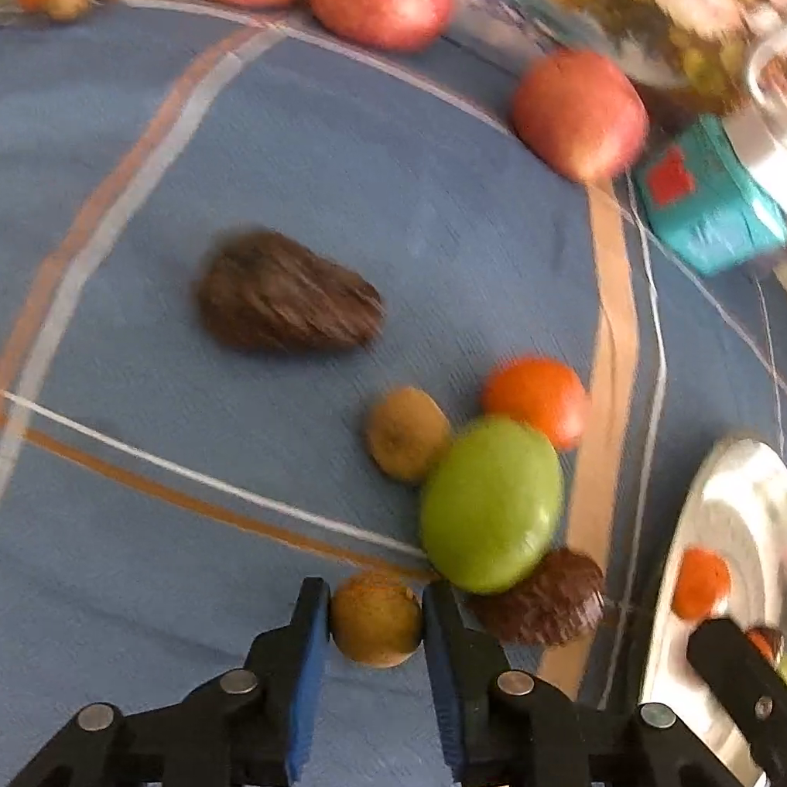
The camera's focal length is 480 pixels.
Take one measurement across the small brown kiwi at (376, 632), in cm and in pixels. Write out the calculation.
Physical size ≈ 2.4 cm
Edge pixels: (376, 569), (376, 668)
Size in the image = 668 − 569 = 99 px
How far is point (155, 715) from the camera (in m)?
0.068
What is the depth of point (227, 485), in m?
0.129
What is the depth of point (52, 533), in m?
0.109
